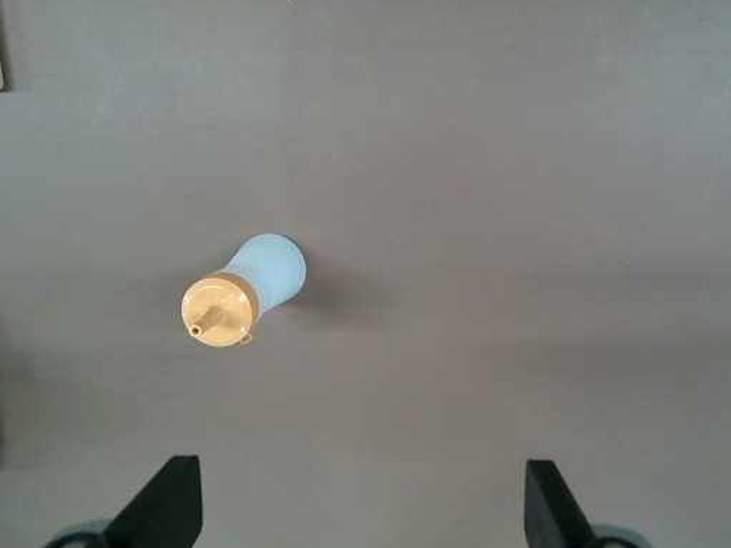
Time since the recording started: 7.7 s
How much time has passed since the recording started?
7.7 seconds
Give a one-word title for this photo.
Bottle
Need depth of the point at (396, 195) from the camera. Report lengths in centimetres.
53.9 centimetres
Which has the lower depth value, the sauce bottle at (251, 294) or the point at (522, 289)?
the sauce bottle at (251, 294)
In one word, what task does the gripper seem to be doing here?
Grasping
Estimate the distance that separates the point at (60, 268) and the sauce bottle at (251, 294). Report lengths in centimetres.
28.5 centimetres
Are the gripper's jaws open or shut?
The gripper's jaws are open.
